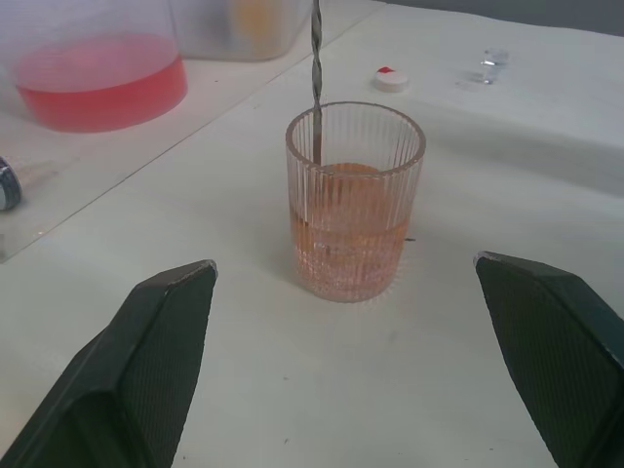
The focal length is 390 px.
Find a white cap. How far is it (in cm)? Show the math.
Position in the image: (388, 80)
Opposite edges: (376, 76), (407, 86)
Span in the image = √((407 − 376)² + (86 − 76)²) = 33 px
True span ≈ 3.7 cm
Depth = focal length × true span / span in the image = 390 × 3.7 / 33 = 43.7 cm
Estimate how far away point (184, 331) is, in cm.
7.8
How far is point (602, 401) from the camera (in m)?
0.060
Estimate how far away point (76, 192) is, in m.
0.318
